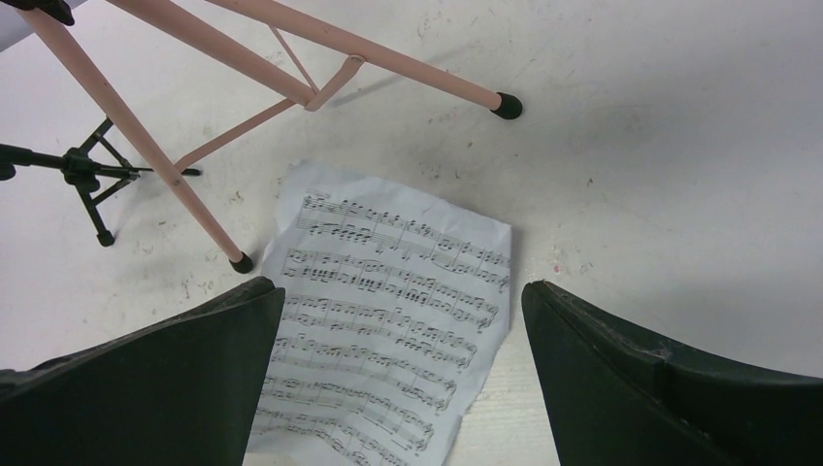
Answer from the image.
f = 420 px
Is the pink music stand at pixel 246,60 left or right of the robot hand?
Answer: left
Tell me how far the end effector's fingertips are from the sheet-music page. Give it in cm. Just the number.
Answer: 17.6
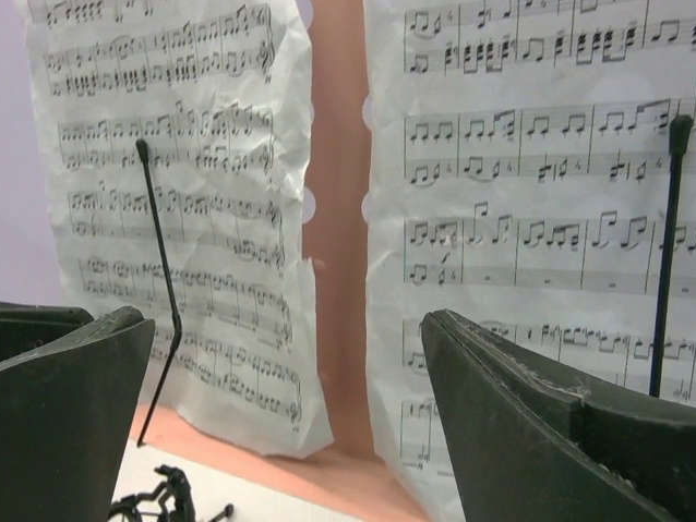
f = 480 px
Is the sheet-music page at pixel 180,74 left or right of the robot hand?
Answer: left
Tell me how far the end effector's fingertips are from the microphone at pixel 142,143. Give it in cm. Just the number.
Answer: 16.5
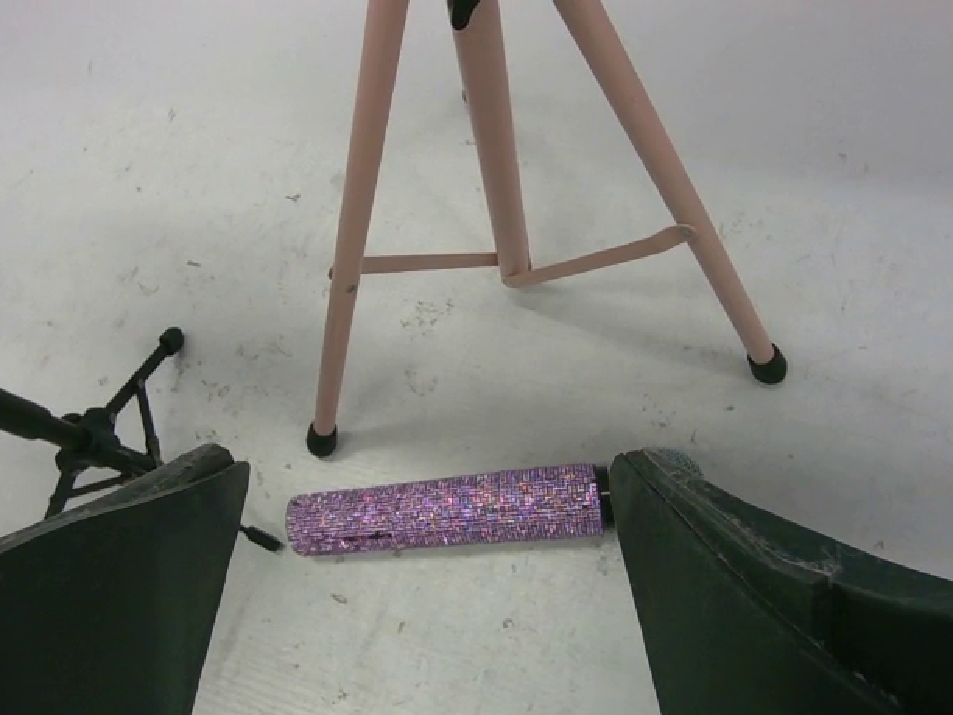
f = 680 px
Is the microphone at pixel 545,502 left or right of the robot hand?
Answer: right
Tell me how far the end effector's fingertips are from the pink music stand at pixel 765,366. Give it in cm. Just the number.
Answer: 31.6
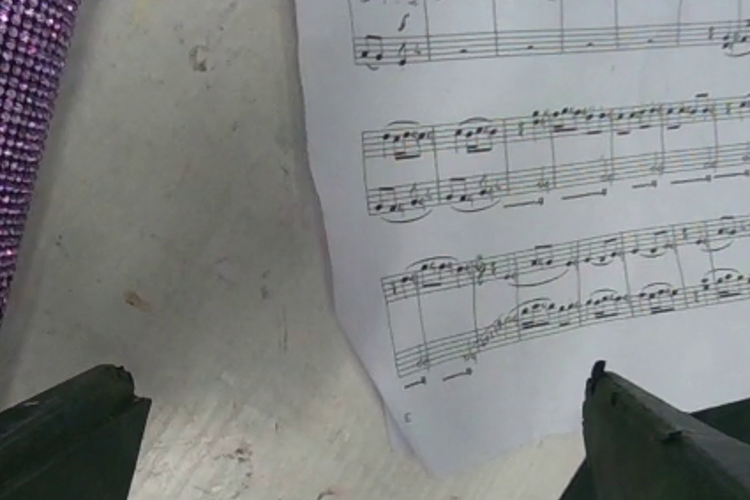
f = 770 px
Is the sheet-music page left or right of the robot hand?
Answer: right
